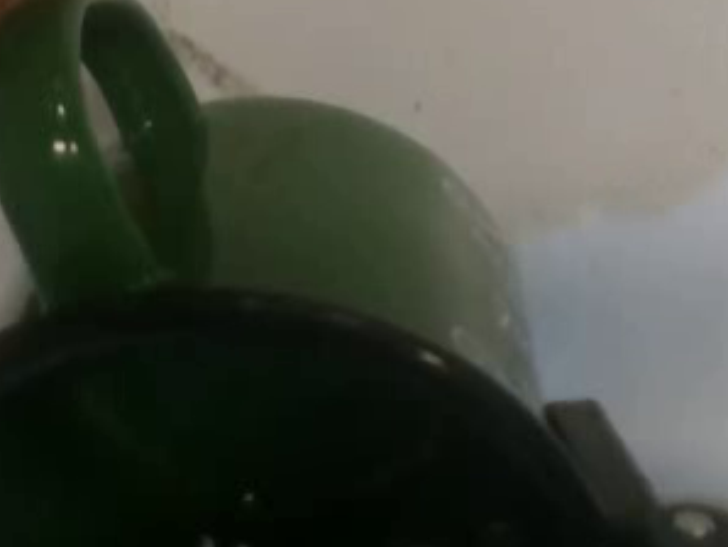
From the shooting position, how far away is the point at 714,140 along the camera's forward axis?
0.721 feet

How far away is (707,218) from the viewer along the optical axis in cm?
22.2

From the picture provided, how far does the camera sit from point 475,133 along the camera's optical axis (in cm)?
22.5

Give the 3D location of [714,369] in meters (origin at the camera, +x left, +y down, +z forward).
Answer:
(-0.052, 0.014, 0.225)

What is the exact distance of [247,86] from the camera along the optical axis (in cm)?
22.9

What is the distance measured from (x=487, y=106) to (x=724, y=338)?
4.9cm

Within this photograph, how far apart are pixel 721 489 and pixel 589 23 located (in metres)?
0.073

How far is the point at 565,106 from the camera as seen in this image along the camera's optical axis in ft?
0.729

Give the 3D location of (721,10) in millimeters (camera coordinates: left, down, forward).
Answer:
(-51, -38, 217)

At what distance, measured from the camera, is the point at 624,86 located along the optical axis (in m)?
0.220

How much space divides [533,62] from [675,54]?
2.0 centimetres

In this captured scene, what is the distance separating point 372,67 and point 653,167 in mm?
44

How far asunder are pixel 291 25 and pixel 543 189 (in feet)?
0.150

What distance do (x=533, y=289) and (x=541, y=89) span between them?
0.100 ft

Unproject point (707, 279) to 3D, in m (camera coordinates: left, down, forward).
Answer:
(-0.051, 0.001, 0.223)

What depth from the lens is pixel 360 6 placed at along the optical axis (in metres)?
0.224

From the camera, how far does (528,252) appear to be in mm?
227

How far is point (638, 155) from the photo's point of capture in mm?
222
